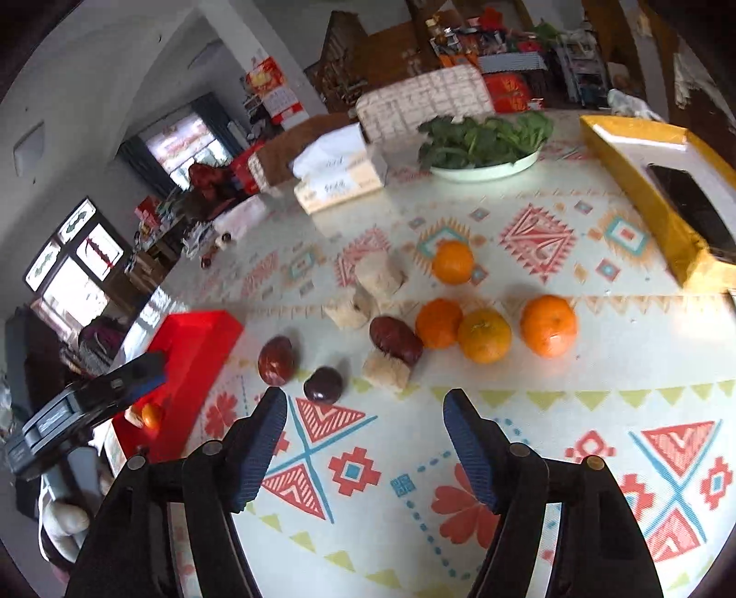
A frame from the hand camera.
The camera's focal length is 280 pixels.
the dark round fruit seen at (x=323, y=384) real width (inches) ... 1
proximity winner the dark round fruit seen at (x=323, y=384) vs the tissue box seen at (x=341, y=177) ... dark round fruit
